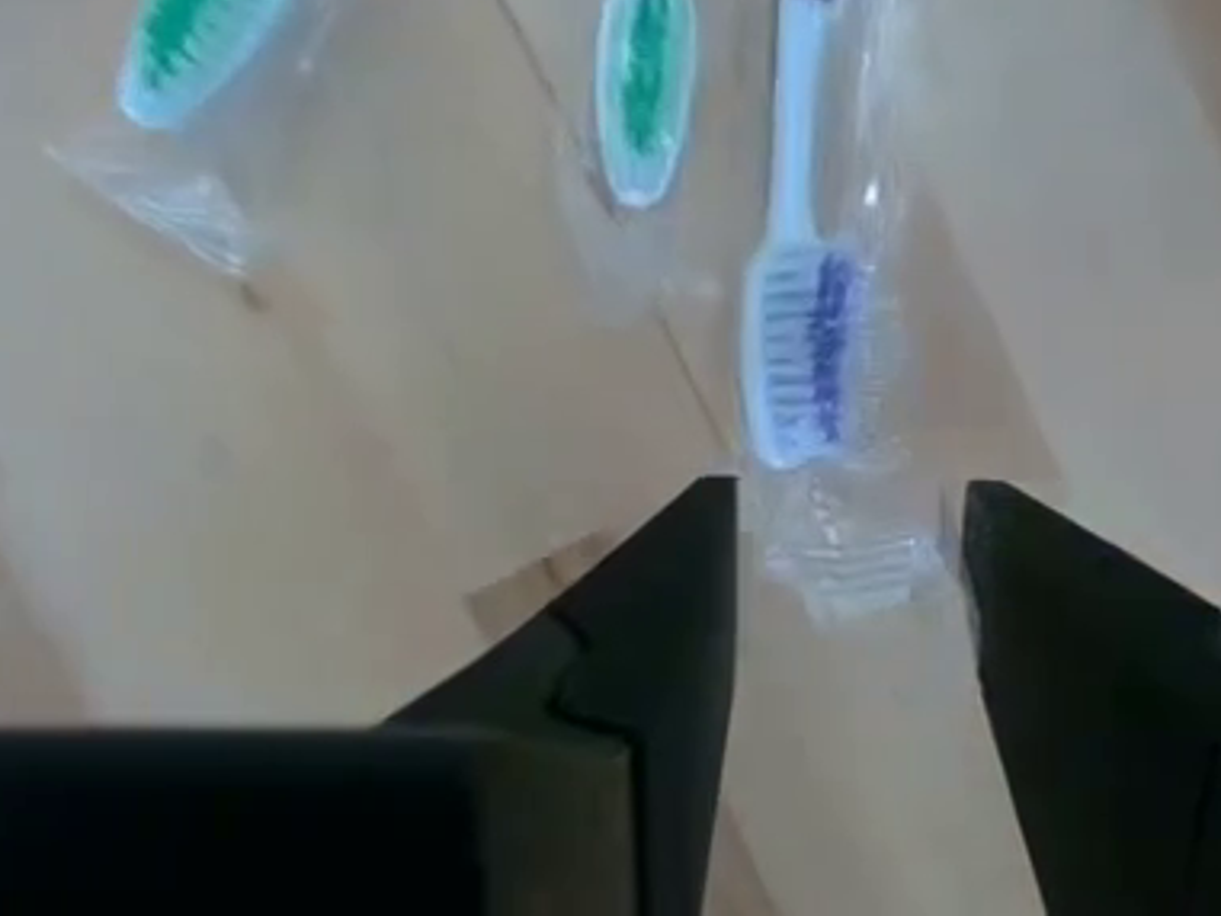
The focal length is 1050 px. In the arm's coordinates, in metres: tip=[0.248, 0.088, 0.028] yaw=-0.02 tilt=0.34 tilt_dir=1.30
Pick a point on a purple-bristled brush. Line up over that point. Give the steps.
Purple-bristled brush: at (802, 341)
Where the gripper would land: (803, 464)
Error right in the image ≈ 0.000 m
Error up in the image ≈ 0.018 m
Image right, in the arm's axes = (cos(yaw), sin(yaw)) = (cos(-0.02), sin(-0.02)) = (1.000, -0.020)
Image up, in the arm's axes = (-sin(yaw), cos(yaw)) = (0.020, 1.000)
Move = error right · image right + error up · image up = 0.000 · (1.000, -0.020) + 0.018 · (0.020, 1.000) = (0.000, 0.018) m
Goal = tip + move = (0.248, 0.088) + (0.000, 0.018) = (0.248, 0.106) m
Distance to move = √(0.000² + 0.018²) = 0.018 m
Lined up to begin with (within 0.02 m)? 0.018 < 0.02, so yes
